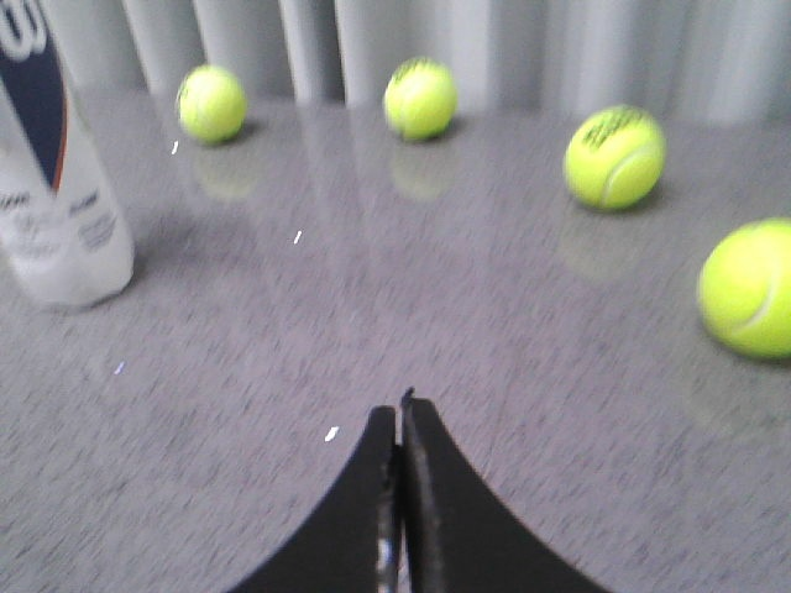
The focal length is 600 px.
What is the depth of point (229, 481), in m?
0.283
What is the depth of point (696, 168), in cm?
48.2
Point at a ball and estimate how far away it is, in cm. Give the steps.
Pixel: (613, 163)
Endpoints: (582, 124), (648, 191)
Span in the image = sqrt((648 - 582)^2 + (191 - 124)^2) = 94 px
Actual span ≈ 6.5 cm
Distance = focal length * actual span / span in the image = 600 * 6.5 / 94 = 41.5 cm
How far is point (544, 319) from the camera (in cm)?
35.4
